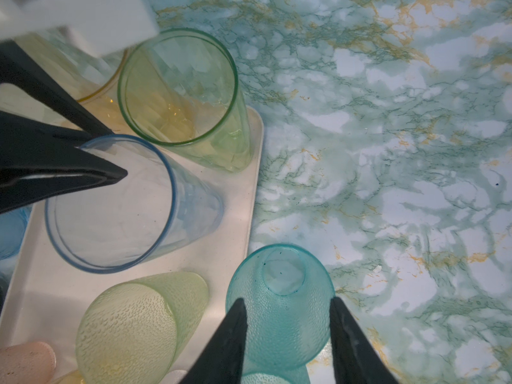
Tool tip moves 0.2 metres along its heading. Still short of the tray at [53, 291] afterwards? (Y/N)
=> N
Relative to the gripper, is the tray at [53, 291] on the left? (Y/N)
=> Y
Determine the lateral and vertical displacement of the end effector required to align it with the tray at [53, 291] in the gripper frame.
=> left: 0.276 metres, down: 0.131 metres
